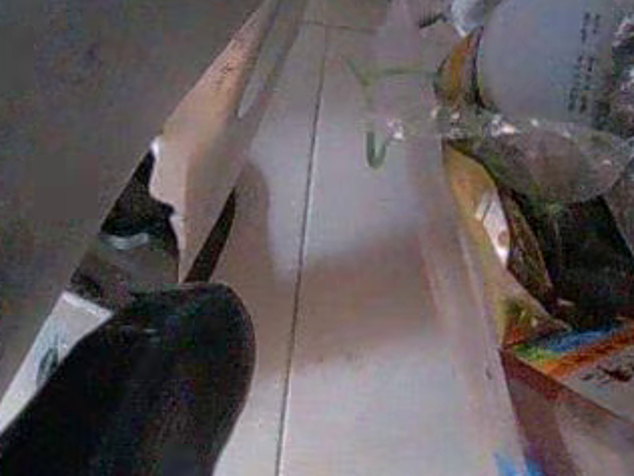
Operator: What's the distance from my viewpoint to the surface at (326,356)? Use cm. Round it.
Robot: Approximately 58 centimeters.
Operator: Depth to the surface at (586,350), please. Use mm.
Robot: The depth is 255 millimeters.
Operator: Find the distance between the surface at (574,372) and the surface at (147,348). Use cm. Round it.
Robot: 19 centimeters or so.
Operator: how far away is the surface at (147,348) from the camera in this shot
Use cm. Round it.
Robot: Around 8 centimeters.
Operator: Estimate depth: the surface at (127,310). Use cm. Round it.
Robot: It's about 9 centimeters away.
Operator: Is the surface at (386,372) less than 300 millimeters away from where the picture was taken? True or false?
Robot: False.
